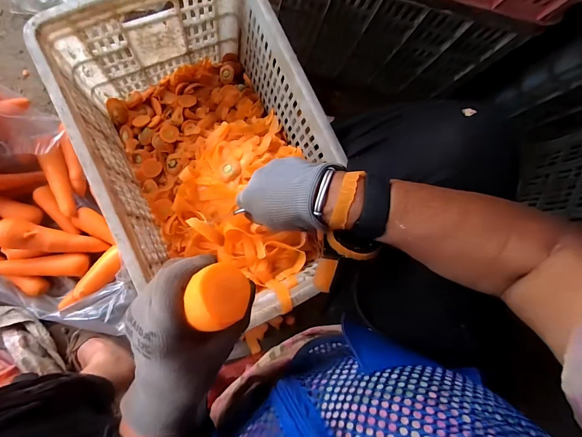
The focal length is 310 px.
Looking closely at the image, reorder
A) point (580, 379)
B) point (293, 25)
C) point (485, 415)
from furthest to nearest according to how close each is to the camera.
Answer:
point (293, 25), point (485, 415), point (580, 379)

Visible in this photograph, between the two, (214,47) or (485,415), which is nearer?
(485,415)

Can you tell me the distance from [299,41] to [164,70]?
0.293m

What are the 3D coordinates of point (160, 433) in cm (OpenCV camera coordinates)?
(-10.1, 16.4, 23.7)

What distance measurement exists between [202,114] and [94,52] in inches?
8.06

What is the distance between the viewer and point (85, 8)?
0.411 m

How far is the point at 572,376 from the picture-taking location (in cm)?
20.3

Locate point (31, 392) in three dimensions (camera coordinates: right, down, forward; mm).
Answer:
(-295, 195, 336)

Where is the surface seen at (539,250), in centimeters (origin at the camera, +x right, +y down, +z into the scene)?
(19.3, 2.4, 25.9)

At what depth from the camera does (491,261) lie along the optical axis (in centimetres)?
27.5

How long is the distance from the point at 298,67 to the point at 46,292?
0.653 meters

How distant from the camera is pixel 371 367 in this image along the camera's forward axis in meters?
0.265

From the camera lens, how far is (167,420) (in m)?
0.237

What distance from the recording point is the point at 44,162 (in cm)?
57.5

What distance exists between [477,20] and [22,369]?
1.012m

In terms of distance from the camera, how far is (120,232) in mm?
398

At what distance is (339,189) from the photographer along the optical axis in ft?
0.970

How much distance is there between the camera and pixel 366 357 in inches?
10.94

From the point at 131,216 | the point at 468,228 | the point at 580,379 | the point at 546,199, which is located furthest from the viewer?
the point at 546,199

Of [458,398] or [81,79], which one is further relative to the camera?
[81,79]

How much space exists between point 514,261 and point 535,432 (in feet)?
0.388

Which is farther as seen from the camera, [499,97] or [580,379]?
[499,97]

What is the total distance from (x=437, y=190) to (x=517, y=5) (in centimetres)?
44.5
